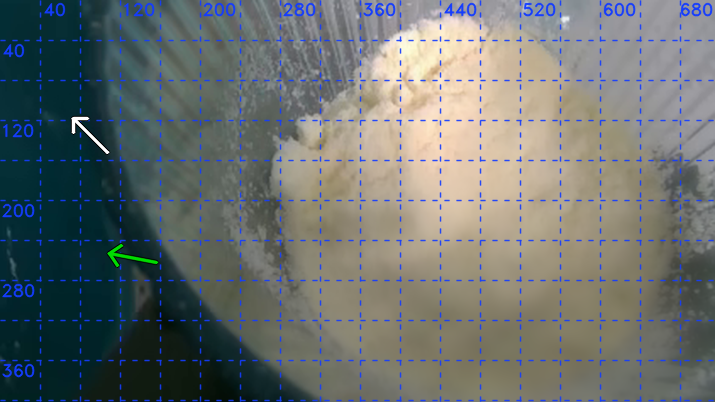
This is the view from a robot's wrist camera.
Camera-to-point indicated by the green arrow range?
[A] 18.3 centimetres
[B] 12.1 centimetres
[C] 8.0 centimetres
[A]
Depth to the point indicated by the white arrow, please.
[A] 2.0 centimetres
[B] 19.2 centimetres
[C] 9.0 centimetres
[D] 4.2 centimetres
[B]
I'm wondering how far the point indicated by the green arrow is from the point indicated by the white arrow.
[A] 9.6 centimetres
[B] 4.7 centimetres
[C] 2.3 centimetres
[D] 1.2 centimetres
[B]
